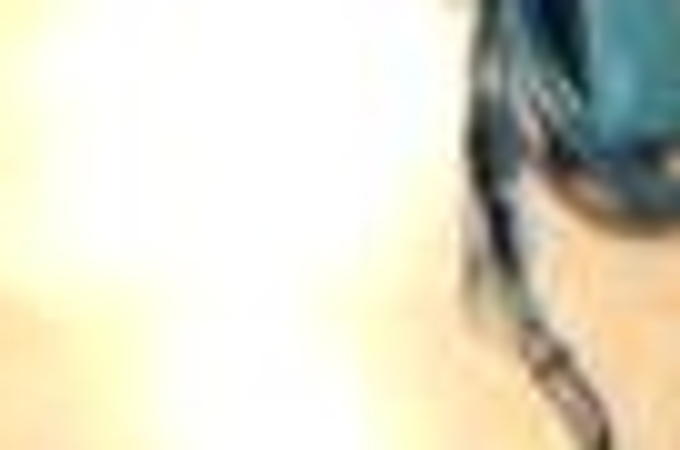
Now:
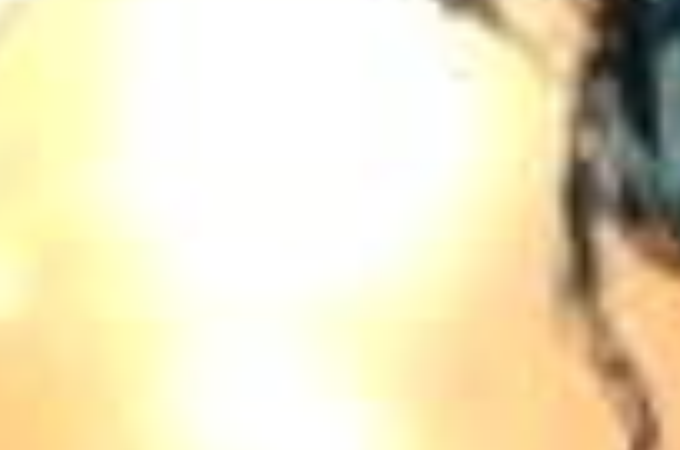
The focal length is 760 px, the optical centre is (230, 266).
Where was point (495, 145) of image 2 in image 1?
[382, 77]
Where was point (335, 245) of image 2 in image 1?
[188, 243]
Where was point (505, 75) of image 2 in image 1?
out of view
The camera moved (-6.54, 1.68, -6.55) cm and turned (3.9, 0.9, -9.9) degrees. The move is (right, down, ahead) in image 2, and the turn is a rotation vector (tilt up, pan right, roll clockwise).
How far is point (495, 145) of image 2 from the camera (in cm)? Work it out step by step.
In image 1: (382, 77)
Lens distortion: too large to triangulate
Estimated depth ≈ 36.3 cm
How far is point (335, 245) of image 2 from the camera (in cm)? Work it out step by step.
In image 1: (188, 243)
Lens distortion: small
Corrected for the turn = (188, 243) rotated by (-3.9, -0.9, 9.9) degrees = (176, 287)
Disparity in x = 176 − 335 = -159 px
Pixels from centre = 176 − 230 = -54 px
Depth = (focal length × move right − pixels from centre × move ahead) ÷ disparity = (760 × (-6.54) − (-54) × (-6.55)) ÷ (-159) = (-4970.4 − 353.7) ÷ (-159) = -5324.1 ÷ (-159) = 33.5 cm
